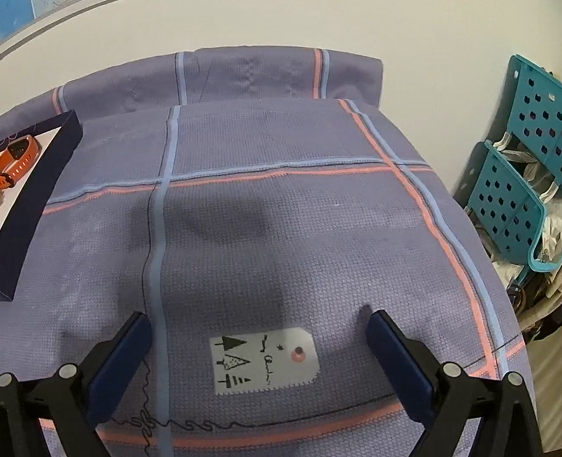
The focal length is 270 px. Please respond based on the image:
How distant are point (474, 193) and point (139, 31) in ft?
2.39

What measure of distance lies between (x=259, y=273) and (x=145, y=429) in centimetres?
9.1

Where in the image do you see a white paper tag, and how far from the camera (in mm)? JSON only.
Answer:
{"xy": [265, 360], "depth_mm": 101}

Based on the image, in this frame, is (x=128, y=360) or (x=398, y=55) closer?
(x=128, y=360)

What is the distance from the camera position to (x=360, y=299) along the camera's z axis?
12.0 centimetres

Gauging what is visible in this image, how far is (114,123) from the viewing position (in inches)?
8.26

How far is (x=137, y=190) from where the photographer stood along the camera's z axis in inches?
6.14

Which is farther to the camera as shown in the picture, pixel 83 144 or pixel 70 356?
pixel 83 144

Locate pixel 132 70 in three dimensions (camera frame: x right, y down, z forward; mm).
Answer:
(-167, -187, 232)

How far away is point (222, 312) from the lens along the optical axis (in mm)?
112

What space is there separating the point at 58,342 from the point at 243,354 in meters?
0.10

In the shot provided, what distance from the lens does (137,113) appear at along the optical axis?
0.22 m

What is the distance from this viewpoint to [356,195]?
0.531 ft

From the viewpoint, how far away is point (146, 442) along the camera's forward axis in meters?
0.07

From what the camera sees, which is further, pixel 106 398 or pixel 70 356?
pixel 70 356

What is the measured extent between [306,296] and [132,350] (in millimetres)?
79

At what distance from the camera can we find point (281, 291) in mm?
120

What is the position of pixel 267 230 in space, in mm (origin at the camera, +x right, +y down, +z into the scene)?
(-7, 1, 141)
